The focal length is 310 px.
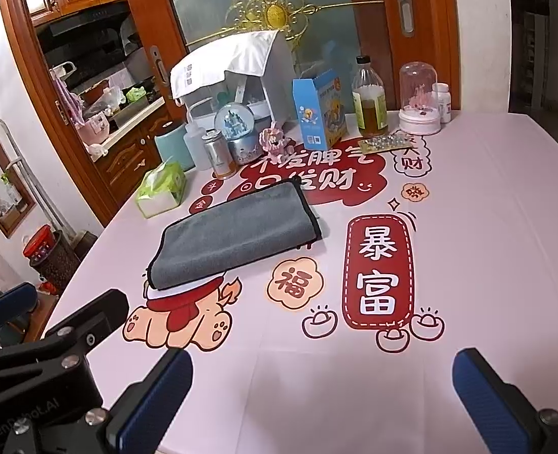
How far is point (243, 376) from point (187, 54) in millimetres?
943

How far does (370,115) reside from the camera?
66.1 cm

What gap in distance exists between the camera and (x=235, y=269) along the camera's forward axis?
1.595 ft

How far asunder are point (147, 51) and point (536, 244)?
1200 mm

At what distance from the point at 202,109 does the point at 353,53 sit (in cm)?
45.5

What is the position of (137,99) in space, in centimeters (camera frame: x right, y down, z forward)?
(-95.9, -85.5, 179.7)

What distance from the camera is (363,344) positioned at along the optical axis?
33.1 cm

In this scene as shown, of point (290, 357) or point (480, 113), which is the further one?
point (480, 113)

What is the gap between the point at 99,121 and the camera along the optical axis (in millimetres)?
1482

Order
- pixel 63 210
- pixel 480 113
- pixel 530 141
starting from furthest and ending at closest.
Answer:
pixel 63 210, pixel 480 113, pixel 530 141

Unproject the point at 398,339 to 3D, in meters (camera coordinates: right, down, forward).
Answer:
(0.137, 0.129, 0.321)

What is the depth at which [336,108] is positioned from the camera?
2.277 feet

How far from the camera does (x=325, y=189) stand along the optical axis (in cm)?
58.4

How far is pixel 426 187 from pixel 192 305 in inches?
17.63

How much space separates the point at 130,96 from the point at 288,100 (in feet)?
4.918

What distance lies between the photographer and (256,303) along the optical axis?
42.3 cm

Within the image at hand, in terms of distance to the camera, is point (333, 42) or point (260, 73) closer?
point (260, 73)

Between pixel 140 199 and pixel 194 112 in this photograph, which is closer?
pixel 140 199

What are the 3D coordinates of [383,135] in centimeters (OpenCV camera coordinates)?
(24.1, -22.3, 68.6)

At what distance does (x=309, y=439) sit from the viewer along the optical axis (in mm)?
265

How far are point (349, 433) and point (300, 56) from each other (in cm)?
90.8

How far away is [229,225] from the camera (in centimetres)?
56.5

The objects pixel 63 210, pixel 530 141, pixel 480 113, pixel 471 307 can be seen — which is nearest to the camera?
pixel 471 307
